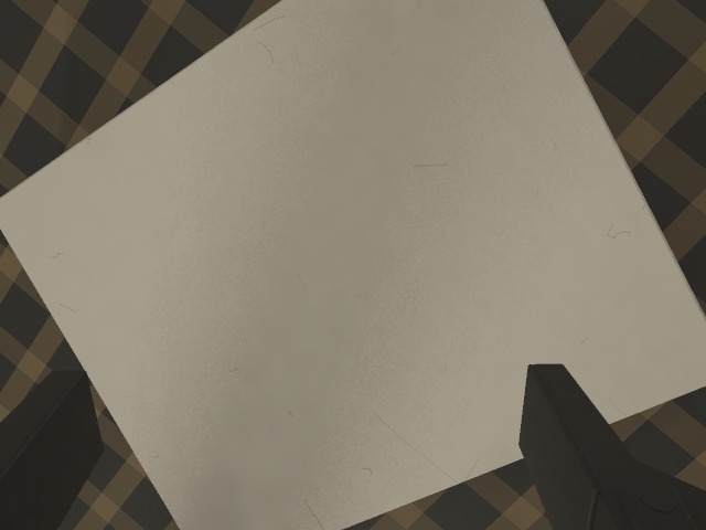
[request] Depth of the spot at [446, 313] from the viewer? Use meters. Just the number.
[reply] 0.174
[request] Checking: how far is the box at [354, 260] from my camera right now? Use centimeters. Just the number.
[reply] 17.7
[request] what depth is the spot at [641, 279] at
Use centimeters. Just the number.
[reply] 16.2
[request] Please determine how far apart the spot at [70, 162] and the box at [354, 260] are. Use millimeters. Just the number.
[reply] 101
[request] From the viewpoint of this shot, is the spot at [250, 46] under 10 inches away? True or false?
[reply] True.
